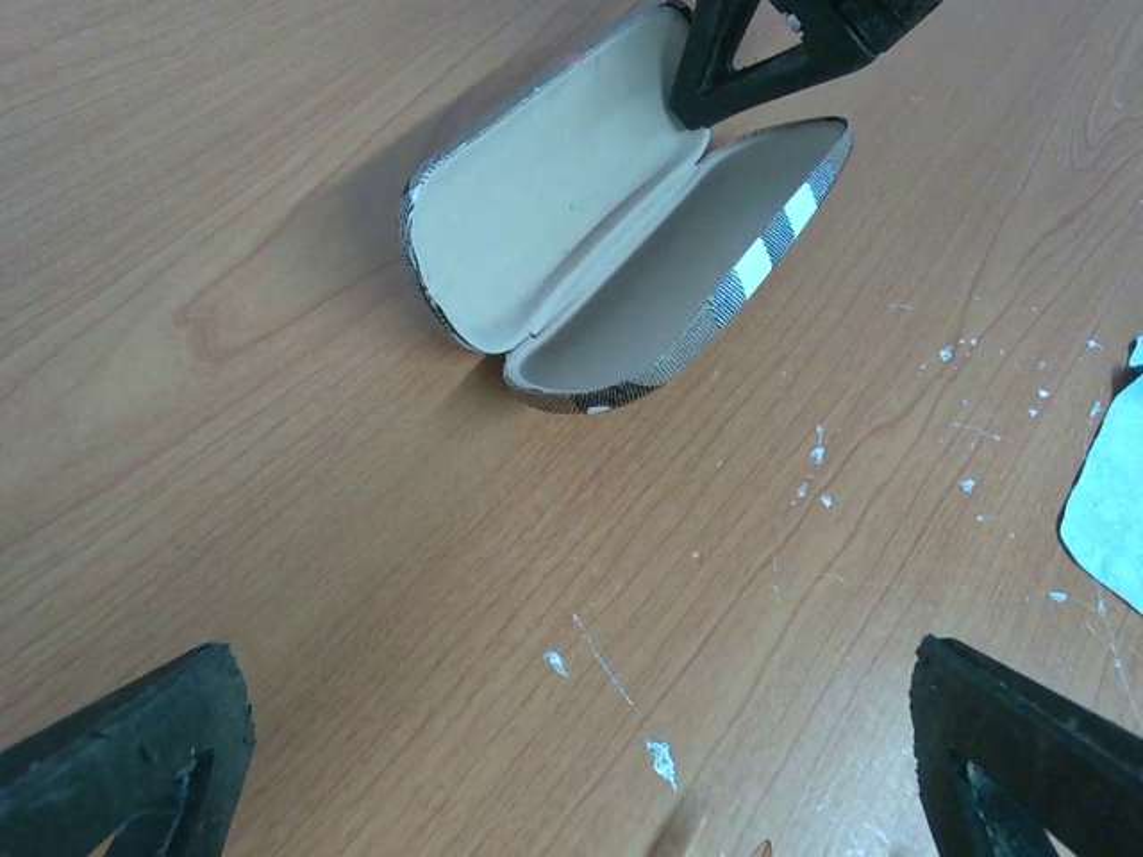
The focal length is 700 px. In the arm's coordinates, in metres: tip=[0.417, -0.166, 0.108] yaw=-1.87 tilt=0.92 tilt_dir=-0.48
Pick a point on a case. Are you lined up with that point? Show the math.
Case: at (581, 241)
Going straight down, the gripper lands at: (487, 732)
Gap right in the image ~ 0.024 m
Gap up in the image ~ 0.161 m
Image right, in the arm's axes = (cos(yaw), sin(yaw)) = (cos(-1.87), sin(-1.87)) = (-0.295, -0.956)
Image up, in the arm's axes = (-sin(yaw), cos(yaw)) = (0.956, -0.295)
Move = gap right * image right + gap up * image up = 0.024 * (-0.295, -0.956) + 0.161 * (0.956, -0.295) = (0.147, -0.070) m
Goal = tip + move = (0.417, -0.166) + (0.147, -0.070) = (0.564, -0.236) m
Length of the move = sqrt(0.147**2 + (-0.070)**2) = 0.163 m
Lined up (within 0.02 m)? 0.163 >= 0.02, so no
